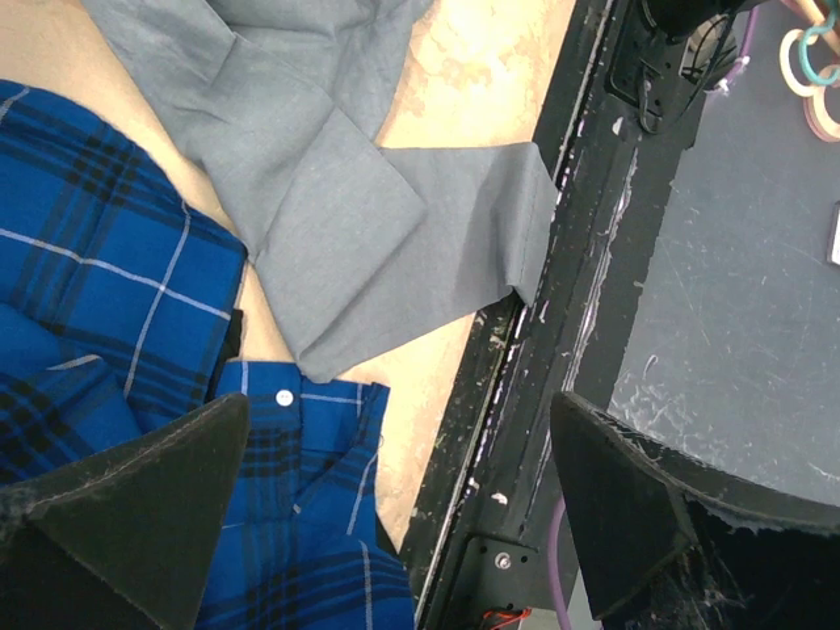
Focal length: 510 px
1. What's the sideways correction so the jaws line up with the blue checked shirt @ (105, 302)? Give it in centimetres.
left 18.9 centimetres
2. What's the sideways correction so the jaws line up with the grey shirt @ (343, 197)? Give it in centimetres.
left 5.0 centimetres
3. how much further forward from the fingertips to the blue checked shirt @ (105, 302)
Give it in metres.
about 0.138 metres
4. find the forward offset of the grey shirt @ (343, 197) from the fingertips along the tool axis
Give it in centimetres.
about 22.9 centimetres
